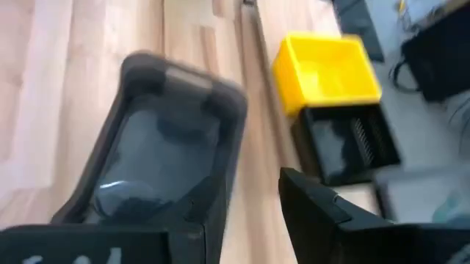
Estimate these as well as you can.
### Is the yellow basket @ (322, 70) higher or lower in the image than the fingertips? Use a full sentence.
In the image, the yellow basket @ (322, 70) appears higher than the fingertips.

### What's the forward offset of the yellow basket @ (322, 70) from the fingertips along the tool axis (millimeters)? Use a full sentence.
The yellow basket @ (322, 70) lies ahead of the gripper tips, along the gripper axis, by 345 mm.

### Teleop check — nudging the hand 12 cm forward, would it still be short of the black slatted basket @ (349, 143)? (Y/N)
Y

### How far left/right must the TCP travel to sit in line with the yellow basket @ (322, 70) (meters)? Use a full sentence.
In the left-right direction, the yellow basket @ (322, 70) is displaced from the claw by 0.149 m right.

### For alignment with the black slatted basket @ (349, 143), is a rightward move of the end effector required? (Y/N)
Y

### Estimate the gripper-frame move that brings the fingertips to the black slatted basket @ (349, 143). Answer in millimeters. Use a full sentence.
In the end effector's own frame, reaching the black slatted basket @ (349, 143) takes a move of 188 mm right, 103 mm down and 281 mm forward.

